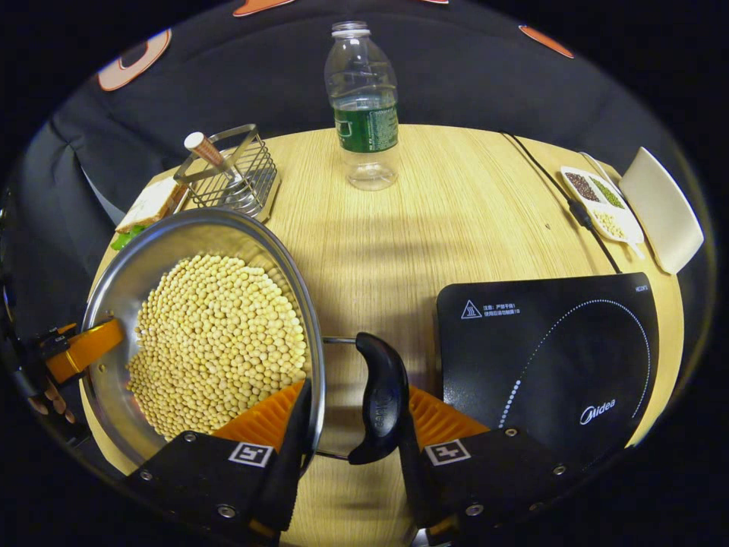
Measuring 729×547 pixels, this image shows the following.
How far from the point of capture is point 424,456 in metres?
0.06

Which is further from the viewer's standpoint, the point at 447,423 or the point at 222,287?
the point at 222,287

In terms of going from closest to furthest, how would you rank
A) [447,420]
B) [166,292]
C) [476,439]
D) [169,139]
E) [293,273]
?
1. [476,439]
2. [447,420]
3. [293,273]
4. [166,292]
5. [169,139]

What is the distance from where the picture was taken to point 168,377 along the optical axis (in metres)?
0.15

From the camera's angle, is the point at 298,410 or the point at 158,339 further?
the point at 158,339

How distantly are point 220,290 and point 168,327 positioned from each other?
7.2 cm

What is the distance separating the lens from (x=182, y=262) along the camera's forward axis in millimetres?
199

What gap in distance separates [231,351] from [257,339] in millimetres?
26

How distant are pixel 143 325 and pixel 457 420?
0.29m

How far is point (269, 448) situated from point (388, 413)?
60 mm

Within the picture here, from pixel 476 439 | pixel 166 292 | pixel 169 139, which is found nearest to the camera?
pixel 476 439

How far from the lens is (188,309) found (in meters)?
0.18

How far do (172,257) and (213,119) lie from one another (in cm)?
45.5

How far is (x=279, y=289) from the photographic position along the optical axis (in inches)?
7.46

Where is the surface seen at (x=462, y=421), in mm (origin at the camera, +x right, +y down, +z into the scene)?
(47, 77, 87)

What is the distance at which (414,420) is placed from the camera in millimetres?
93

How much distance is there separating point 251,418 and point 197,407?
11.2 centimetres

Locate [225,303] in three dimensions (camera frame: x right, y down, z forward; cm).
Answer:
(-12.3, 3.0, 19.0)

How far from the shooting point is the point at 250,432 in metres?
0.08

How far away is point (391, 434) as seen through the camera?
0.303ft

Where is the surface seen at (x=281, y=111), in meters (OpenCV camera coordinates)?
(-0.169, -0.400, 0.391)

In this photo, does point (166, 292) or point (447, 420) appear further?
point (166, 292)

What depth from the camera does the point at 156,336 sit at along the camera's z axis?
0.562 ft
